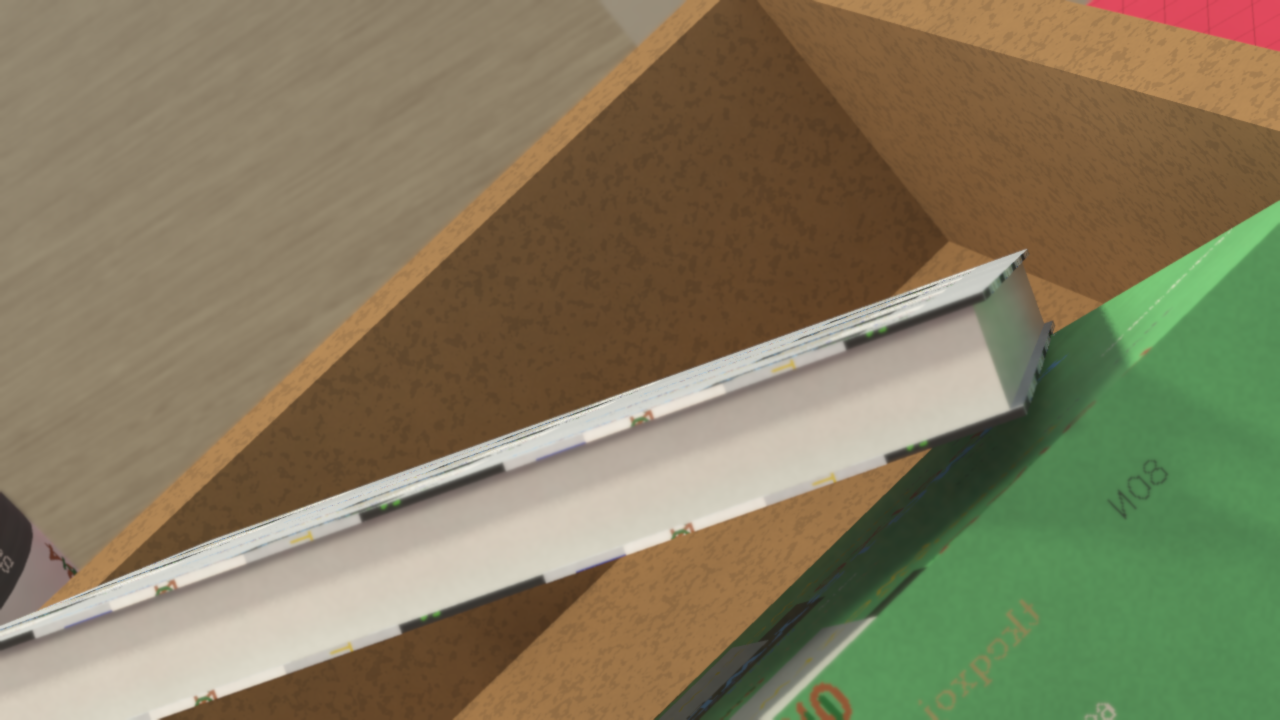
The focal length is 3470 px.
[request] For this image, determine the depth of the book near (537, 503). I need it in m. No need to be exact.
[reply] 0.36
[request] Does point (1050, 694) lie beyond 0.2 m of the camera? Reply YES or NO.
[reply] YES
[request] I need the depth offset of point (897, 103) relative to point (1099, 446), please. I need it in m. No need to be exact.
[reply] 0.30
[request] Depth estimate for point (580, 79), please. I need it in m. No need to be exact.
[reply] 3.54
